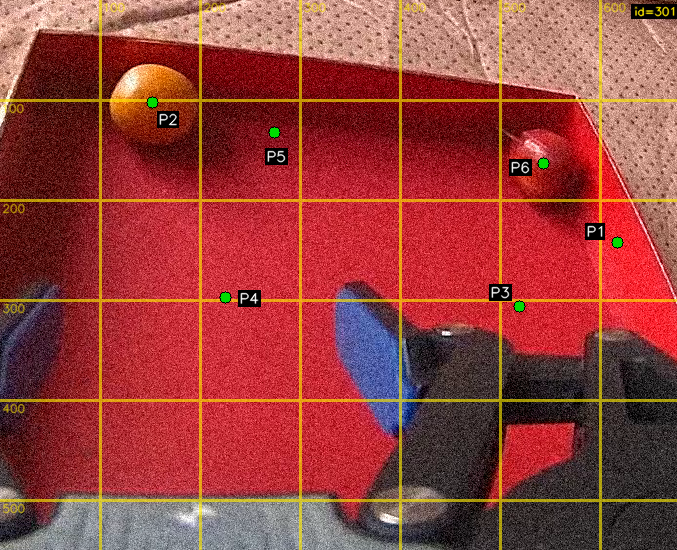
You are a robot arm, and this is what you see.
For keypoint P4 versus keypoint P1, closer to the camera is keypoint P4.
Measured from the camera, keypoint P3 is 27.2cm away.
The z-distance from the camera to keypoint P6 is 29.3cm.
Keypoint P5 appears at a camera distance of 29.1cm.
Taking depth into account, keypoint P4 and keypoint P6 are 14.4cm apart.
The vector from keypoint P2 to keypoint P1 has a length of 19.2cm.
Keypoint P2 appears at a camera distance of 25.3cm.
